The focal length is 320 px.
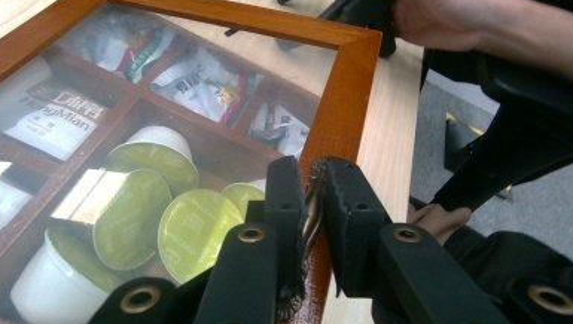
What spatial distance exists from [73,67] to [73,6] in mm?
60

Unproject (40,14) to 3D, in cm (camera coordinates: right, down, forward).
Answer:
(-15.8, -9.5, 20.3)

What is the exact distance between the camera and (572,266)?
13.07 inches

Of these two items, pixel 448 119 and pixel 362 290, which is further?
pixel 448 119

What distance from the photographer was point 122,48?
0.656 ft

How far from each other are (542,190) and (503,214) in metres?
0.366

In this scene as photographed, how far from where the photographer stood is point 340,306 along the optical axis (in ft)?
0.724

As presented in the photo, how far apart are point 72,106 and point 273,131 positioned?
10.8cm

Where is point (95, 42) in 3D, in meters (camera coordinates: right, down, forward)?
(-0.120, -0.076, 0.200)

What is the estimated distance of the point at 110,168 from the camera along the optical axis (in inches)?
5.74

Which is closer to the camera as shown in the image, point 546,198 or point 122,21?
point 122,21

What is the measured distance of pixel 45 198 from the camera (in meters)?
0.126

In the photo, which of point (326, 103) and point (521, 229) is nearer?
point (326, 103)

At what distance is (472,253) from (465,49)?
216 millimetres

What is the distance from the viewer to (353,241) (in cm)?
7.9

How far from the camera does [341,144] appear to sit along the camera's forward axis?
0.522ft

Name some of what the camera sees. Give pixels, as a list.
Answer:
- little metal clasp [308, 226]

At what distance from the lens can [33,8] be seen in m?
0.255
